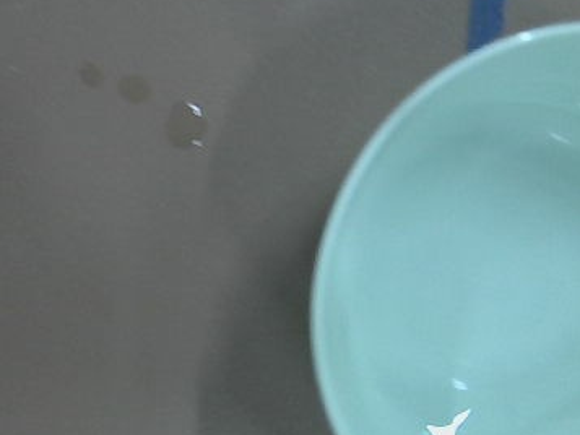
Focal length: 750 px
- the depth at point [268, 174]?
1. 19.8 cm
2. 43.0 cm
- 1
